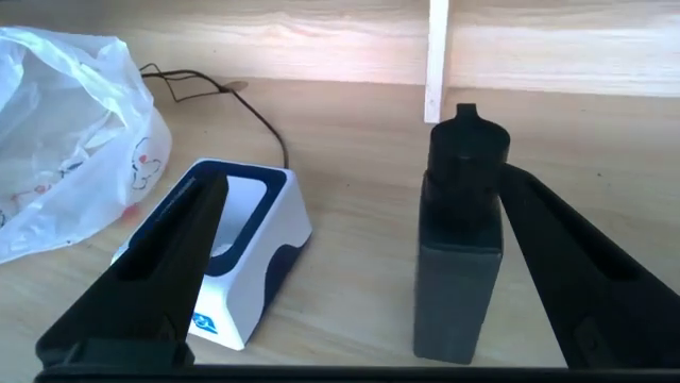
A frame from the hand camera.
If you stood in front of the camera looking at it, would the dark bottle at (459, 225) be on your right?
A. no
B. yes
A
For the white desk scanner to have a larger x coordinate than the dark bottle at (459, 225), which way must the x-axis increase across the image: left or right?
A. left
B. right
A
